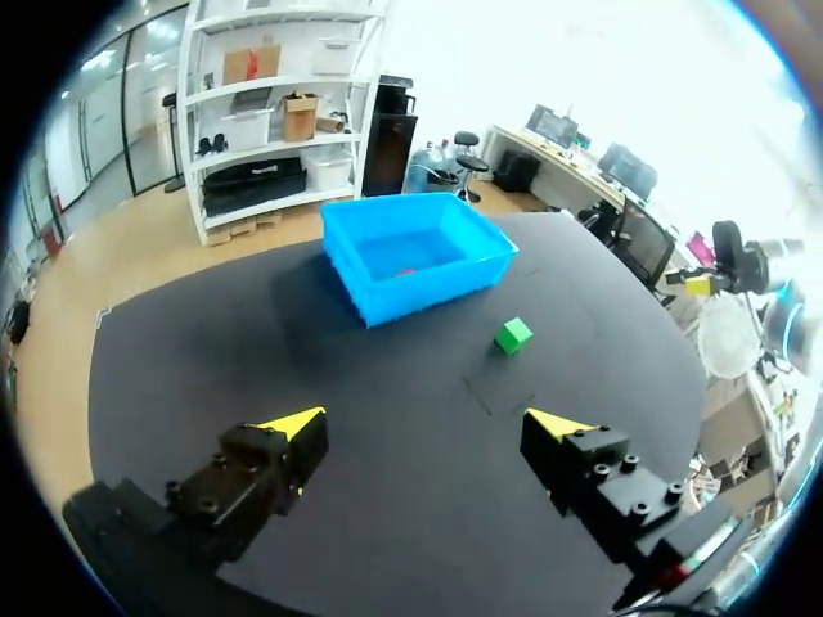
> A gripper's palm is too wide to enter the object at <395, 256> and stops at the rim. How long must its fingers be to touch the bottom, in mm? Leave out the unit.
67
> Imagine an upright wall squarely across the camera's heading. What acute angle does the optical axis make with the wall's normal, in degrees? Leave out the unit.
47
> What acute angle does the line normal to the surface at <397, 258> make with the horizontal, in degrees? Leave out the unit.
86
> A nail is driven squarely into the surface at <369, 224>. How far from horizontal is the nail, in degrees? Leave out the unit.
5
